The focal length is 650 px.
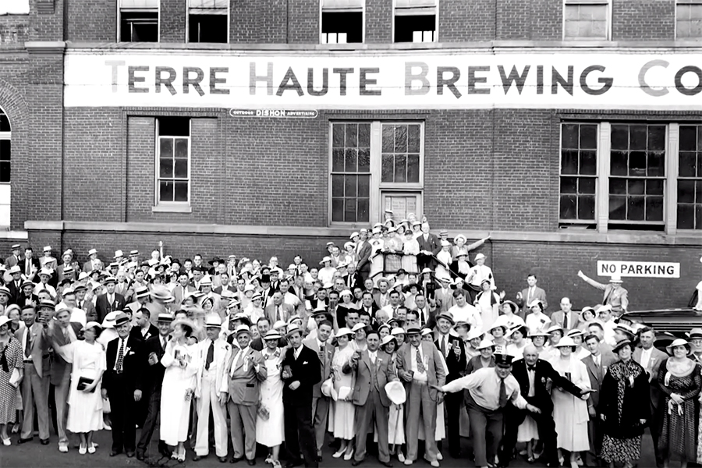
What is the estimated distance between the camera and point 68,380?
31.2 ft

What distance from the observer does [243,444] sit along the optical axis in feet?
30.1

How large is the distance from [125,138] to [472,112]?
30.3ft

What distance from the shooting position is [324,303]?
12.0 m

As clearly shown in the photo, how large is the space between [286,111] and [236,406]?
392 inches

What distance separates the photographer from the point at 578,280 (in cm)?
1645

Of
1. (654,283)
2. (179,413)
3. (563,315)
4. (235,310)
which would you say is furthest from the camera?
(654,283)

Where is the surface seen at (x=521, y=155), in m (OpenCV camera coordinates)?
(4.37, -2.01, 16.55)

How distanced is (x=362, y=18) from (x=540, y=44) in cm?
470

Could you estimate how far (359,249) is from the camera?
1448 cm

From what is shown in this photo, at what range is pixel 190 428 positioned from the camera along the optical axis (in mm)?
9969

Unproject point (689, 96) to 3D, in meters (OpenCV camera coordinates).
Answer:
(8.54, -3.47, 16.28)

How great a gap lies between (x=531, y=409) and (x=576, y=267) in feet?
29.1

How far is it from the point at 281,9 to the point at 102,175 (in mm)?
6526

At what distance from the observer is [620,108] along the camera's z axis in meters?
16.4

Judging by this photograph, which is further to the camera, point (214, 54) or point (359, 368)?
point (214, 54)

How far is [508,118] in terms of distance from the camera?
1656 cm

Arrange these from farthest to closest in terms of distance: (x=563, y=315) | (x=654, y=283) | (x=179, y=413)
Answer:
(x=654, y=283) > (x=563, y=315) > (x=179, y=413)

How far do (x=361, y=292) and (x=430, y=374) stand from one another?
11.6ft

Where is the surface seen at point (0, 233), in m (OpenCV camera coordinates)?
(-9.69, -0.01, 17.84)

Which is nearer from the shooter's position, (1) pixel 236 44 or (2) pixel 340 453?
(2) pixel 340 453

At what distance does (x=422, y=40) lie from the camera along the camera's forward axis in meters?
17.2
